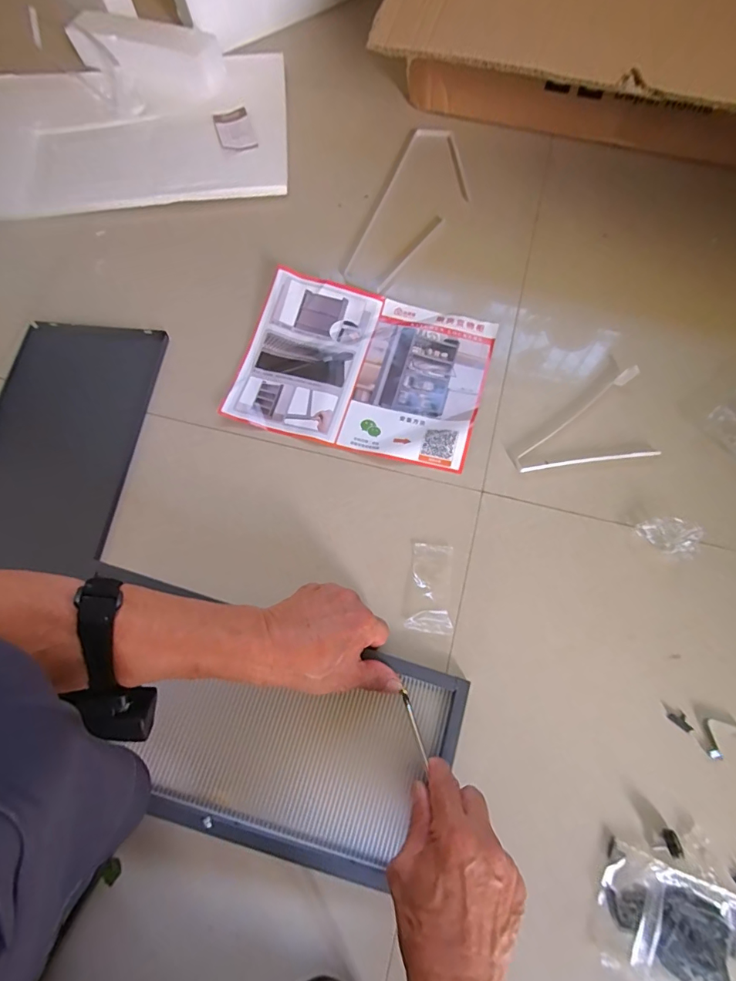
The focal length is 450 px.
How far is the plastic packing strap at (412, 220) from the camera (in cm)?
60.8
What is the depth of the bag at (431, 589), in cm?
44.6
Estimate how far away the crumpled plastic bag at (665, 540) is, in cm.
44.1
